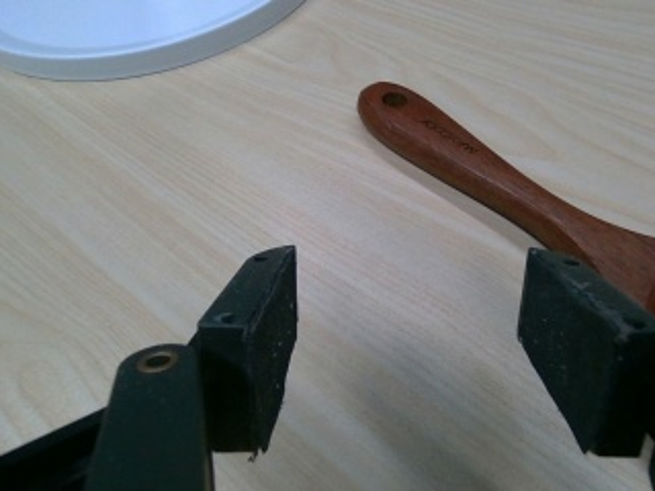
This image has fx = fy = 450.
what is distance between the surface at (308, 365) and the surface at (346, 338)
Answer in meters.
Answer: That's roughly 0.014 m.
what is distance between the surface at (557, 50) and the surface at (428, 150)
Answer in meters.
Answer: That's roughly 0.098 m.
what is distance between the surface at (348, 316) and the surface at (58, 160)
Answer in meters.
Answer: That's roughly 0.144 m.
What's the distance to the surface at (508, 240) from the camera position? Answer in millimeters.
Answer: Around 143 mm.
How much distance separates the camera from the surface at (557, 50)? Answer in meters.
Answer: Around 0.196 m.
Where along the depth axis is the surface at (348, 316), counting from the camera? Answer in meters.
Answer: Looks like 0.135 m.
